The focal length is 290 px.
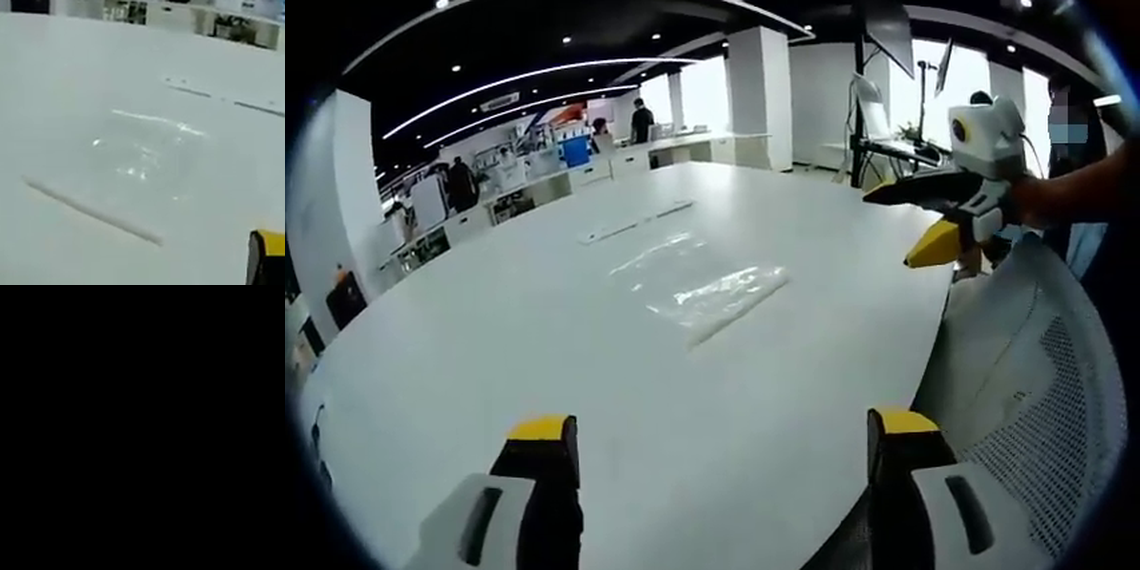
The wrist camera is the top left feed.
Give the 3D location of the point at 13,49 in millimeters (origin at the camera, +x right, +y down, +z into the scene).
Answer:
(-372, -265, 744)

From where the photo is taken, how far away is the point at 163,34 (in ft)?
3.485

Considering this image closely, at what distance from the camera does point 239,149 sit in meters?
0.420

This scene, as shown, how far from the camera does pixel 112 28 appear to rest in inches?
43.78

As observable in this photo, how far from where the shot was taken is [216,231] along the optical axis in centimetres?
28.4

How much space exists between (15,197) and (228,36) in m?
4.610

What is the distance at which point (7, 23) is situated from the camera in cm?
109.5

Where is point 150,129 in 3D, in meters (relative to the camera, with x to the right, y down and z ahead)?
(0.013, -0.020, 0.444)

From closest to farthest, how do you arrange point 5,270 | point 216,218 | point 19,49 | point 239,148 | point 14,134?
point 5,270
point 216,218
point 14,134
point 239,148
point 19,49

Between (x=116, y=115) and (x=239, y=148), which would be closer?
(x=239, y=148)

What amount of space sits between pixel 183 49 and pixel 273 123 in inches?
19.08

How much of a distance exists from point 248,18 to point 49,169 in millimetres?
2210

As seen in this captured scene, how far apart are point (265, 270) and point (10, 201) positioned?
267 mm

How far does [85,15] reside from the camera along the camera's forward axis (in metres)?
2.769

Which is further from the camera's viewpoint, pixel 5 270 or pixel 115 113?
pixel 115 113

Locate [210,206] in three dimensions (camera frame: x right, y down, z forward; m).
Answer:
(0.077, 0.072, 0.313)

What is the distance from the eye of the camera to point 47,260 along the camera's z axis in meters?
0.230

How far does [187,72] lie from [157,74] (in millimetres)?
85

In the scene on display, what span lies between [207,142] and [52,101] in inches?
10.76

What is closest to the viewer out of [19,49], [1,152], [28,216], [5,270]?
[5,270]

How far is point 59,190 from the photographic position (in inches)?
12.12

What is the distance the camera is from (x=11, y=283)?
0.202m

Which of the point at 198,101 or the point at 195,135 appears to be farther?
the point at 198,101
